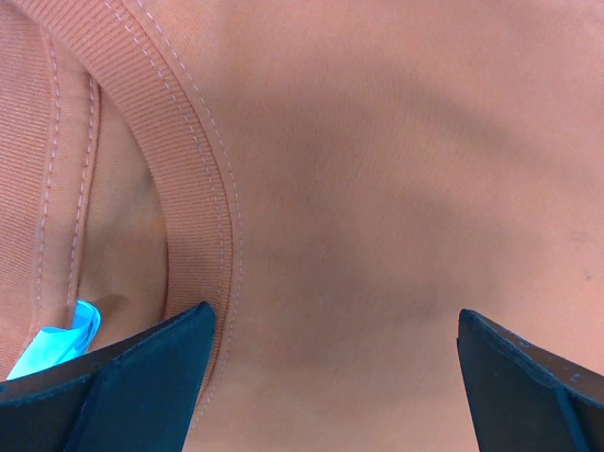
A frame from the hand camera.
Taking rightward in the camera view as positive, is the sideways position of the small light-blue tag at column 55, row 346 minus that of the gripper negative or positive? Negative
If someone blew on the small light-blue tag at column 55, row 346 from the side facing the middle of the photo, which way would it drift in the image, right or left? Left
